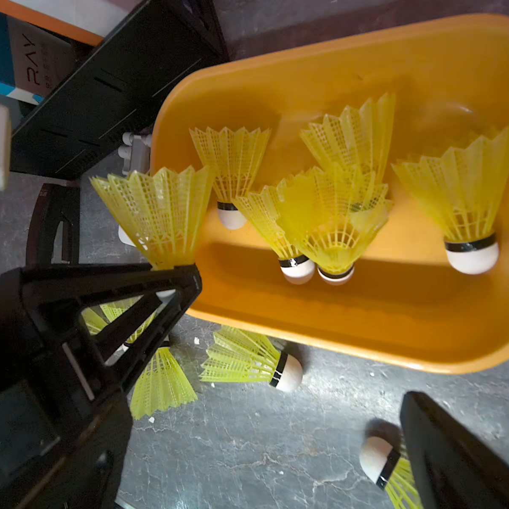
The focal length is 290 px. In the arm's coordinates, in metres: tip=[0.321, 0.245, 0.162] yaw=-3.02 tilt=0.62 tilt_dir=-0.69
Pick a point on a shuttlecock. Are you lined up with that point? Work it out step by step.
Shuttlecock: pixel (454, 184)
Spot straight below the gripper: (330, 336)
Error right in the picture ≈ 0.063 m
Error up in the picture ≈ 0.082 m
Picture right, in the arm's axes = (cos(yaw), sin(yaw)) = (cos(-3.02), sin(-3.02)) = (-0.993, -0.121)
Picture up, in the arm's axes = (-sin(yaw), cos(yaw)) = (0.121, -0.993)
Move = error right × picture right + error up × picture up = 0.063 × (-0.993, -0.121) + 0.082 × (0.121, -0.993) = (-0.053, -0.089) m
Target = tip + move = (0.321, 0.245) + (-0.053, -0.089) = (0.268, 0.156) m
Length of the move = √((-0.053)² + (-0.089)²) = 0.104 m
Lined up (within 0.02 m)? 0.104 ≥ 0.02, so no
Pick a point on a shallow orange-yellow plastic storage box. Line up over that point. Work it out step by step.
Shallow orange-yellow plastic storage box: pixel (474, 73)
Spot straight below the gripper: (330, 336)
Error right in the picture ≈ 0.072 m
Error up in the picture ≈ 0.138 m
Picture right, in the arm's axes = (cos(yaw), sin(yaw)) = (cos(-3.02), sin(-3.02)) = (-0.993, -0.121)
Picture up, in the arm's axes = (-sin(yaw), cos(yaw)) = (0.121, -0.993)
Move = error right × picture right + error up × picture up = 0.072 × (-0.993, -0.121) + 0.138 × (0.121, -0.993) = (-0.055, -0.146) m
Target = tip + move = (0.321, 0.245) + (-0.055, -0.146) = (0.266, 0.099) m
Length of the move = √((-0.055)² + (-0.146)²) = 0.156 m
Lined up before the move (within 0.02 m)? 0.156 ≥ 0.02, so no
